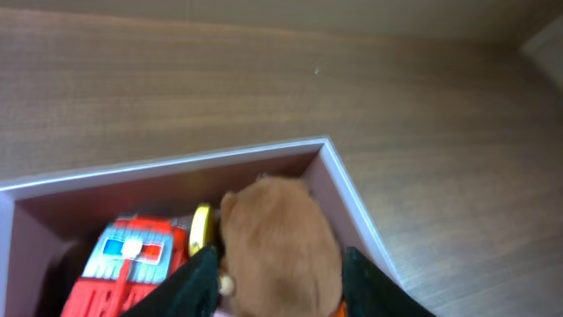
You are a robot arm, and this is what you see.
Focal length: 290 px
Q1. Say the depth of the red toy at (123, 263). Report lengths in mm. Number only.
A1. 153

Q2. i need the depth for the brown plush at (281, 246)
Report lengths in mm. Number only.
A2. 171

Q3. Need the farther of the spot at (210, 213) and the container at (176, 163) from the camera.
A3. spot at (210, 213)

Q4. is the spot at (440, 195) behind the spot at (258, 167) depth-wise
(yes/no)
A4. Yes.

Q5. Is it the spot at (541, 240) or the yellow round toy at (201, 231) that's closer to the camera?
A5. yellow round toy at (201, 231)

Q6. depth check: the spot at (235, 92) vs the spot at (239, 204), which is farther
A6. spot at (235, 92)

